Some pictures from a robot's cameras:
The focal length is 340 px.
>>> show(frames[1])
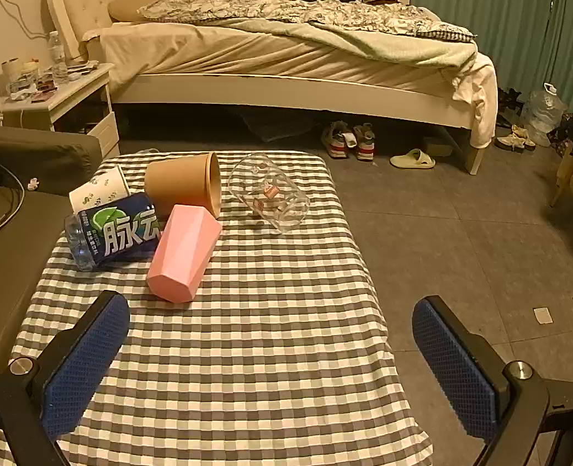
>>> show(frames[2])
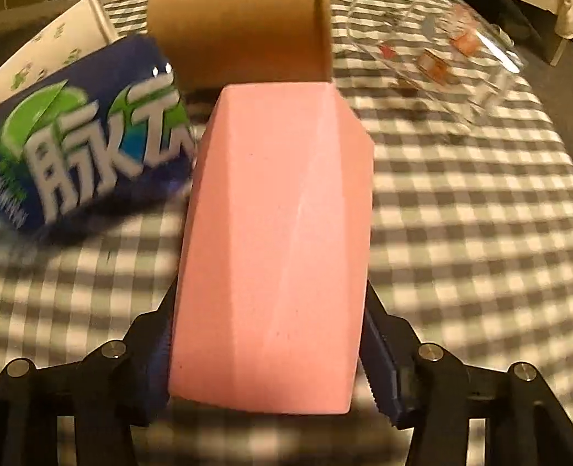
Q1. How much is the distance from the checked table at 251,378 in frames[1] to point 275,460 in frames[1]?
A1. 8.3 centimeters

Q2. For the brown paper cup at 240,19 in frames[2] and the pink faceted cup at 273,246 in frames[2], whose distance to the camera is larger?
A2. the brown paper cup

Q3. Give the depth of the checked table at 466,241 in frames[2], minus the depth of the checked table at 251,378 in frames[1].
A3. -15.0 centimeters

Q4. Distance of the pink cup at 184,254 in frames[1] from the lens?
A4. 33.6 centimeters

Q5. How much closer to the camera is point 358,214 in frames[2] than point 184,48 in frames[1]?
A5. 116.1 centimeters

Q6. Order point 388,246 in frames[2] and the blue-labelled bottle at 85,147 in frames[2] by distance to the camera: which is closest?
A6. the blue-labelled bottle at 85,147 in frames[2]

